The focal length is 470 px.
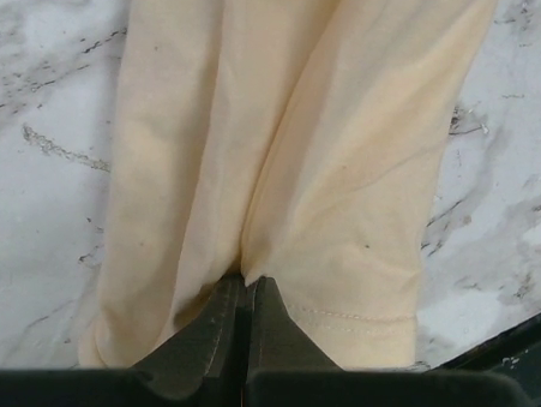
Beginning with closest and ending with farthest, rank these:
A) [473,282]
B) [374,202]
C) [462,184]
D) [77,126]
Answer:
[77,126] < [374,202] < [462,184] < [473,282]

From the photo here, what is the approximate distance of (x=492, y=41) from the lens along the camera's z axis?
0.157 metres

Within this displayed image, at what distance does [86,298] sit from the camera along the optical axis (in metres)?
0.139

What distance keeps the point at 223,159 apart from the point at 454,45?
74mm

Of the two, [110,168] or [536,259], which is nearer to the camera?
[110,168]

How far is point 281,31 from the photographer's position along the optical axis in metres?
0.121

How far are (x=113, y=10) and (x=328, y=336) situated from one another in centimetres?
11.4

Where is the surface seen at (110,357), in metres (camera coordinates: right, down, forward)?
(-0.047, 0.045, 0.136)

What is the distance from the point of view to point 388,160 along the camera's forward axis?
5.55 inches

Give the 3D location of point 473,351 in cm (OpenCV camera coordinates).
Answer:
(9.7, 7.0, 21.9)

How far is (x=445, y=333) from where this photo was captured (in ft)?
0.667

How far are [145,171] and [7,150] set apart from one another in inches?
1.35

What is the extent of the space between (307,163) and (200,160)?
0.029m

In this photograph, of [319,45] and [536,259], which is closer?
[319,45]

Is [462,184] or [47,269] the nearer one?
[47,269]

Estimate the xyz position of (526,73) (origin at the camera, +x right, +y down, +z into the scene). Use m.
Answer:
(0.090, -0.046, 0.167)

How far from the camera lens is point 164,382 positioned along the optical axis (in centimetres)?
6.8

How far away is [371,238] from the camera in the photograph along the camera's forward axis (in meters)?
0.149

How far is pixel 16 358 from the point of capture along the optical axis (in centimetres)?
13.8

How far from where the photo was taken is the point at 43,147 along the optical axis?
0.121 meters

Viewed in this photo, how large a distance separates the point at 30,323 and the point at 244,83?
0.093 meters

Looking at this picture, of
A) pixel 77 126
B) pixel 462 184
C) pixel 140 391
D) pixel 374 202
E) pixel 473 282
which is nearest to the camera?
pixel 140 391

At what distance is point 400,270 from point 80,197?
102 millimetres
